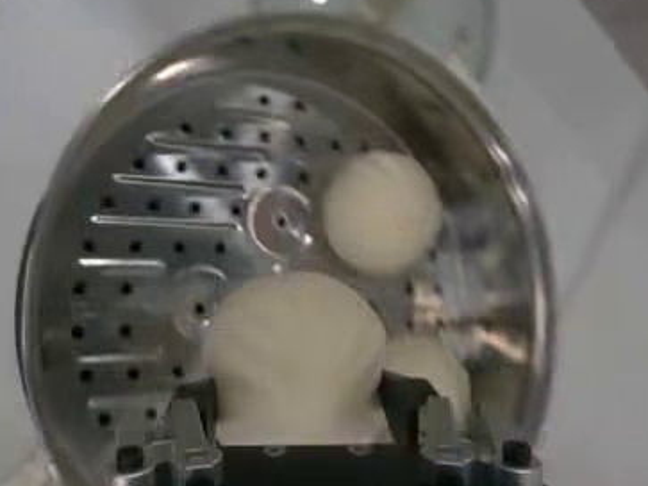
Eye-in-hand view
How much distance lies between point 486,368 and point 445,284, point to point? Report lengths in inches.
2.4 in
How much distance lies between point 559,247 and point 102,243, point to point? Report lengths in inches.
21.0 in
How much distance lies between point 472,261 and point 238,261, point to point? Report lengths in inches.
6.2 in
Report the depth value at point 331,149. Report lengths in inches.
15.0 in
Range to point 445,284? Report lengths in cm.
40.4 cm
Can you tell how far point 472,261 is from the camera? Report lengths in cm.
39.9 cm
